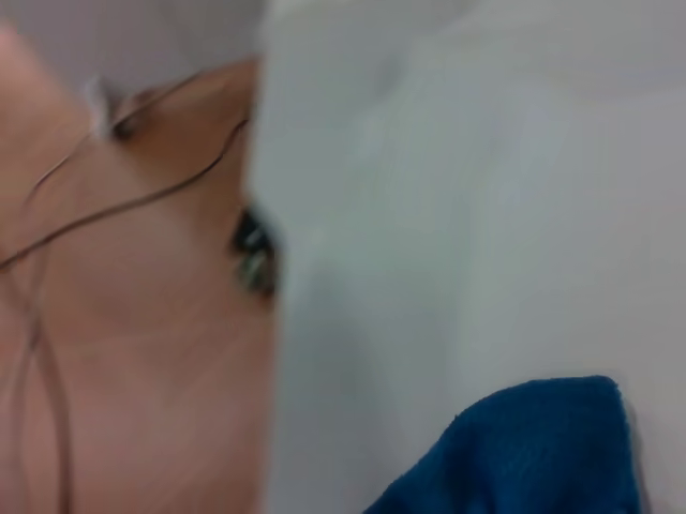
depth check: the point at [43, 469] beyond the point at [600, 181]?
yes
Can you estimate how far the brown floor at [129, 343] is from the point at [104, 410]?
131 millimetres
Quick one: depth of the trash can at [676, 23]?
can't see any trash can
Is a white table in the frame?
yes
